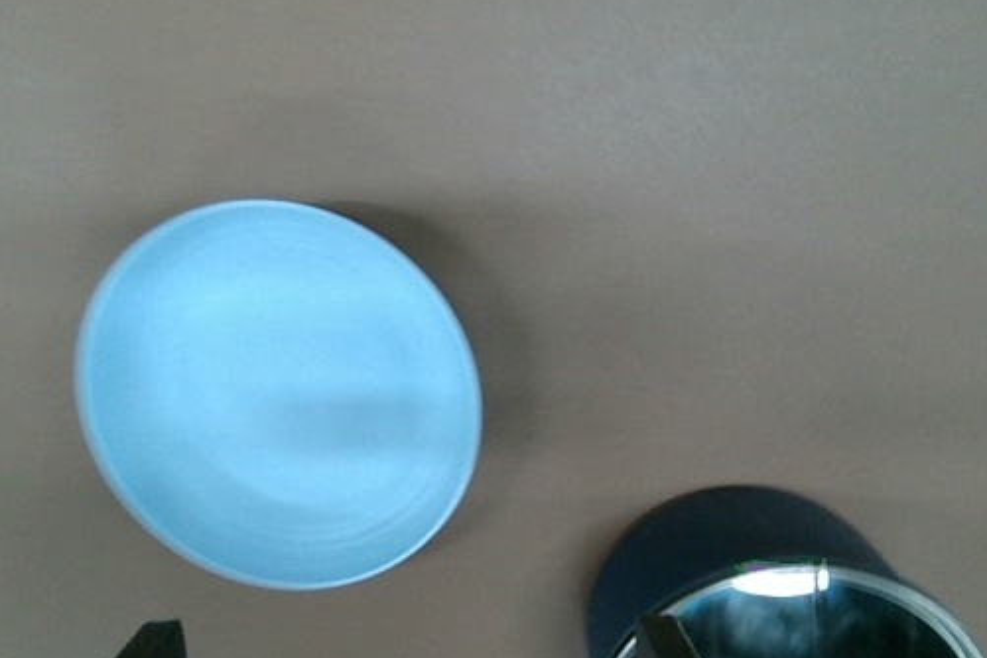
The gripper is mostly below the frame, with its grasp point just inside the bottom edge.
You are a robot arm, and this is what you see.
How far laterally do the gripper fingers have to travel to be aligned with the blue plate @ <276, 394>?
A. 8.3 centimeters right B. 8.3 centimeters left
B
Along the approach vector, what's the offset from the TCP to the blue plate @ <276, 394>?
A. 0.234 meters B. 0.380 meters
A
